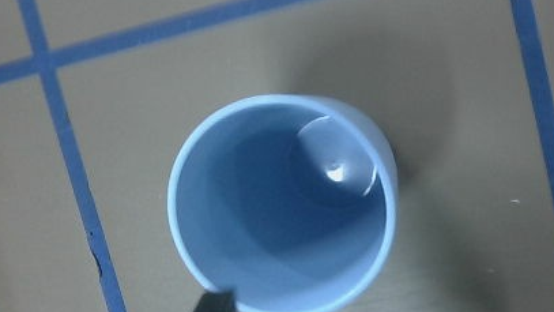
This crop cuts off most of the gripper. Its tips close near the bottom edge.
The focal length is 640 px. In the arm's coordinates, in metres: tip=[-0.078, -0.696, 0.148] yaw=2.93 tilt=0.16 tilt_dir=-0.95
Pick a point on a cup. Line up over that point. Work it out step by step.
Cup: at (282, 199)
Going straight down, the gripper lands at: (435, 200)
Offset right in the image ≈ -0.072 m
Offset up in the image ≈ 0.003 m
Image right, in the arm's axes = (cos(yaw), sin(yaw)) = (cos(2.93), sin(2.93)) = (-0.978, 0.210)
Image up, in the arm's axes = (-sin(yaw), cos(yaw)) = (-0.210, -0.978)
Move = offset right * image right + offset up * image up = -0.072 * (-0.978, 0.210) + 0.003 * (-0.210, -0.978) = (0.070, -0.018) m
New position = tip + move = (-0.078, -0.696) + (0.070, -0.018) = (-0.008, -0.714) m
Distance to move = sqrt(0.070^2 + (-0.018)^2) = 0.072 m
Lined up before moving (within 0.02 m)? 0.072 >= 0.02, so no
